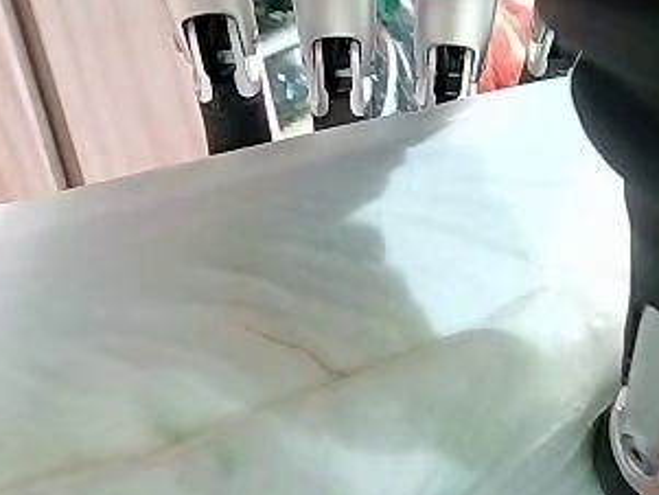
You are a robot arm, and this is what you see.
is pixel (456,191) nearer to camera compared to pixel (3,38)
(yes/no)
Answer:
Yes.
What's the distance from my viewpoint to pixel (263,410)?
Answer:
8.5 centimeters.
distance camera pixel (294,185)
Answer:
10.4 centimeters.
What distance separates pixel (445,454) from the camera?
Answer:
8.6 centimeters.
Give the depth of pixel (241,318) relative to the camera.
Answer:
9.1 centimeters.
